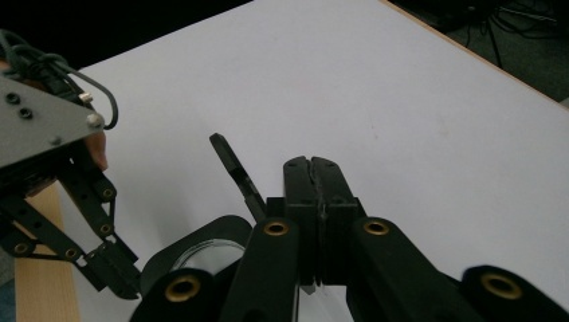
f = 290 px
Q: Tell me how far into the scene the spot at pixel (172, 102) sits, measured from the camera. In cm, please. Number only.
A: 36.4
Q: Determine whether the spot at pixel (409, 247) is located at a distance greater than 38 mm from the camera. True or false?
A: true
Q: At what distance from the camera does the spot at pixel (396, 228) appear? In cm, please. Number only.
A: 7.1
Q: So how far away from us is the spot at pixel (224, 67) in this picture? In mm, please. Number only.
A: 393
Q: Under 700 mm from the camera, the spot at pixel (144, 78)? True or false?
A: true
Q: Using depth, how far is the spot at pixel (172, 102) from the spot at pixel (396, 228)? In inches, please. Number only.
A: 13.7
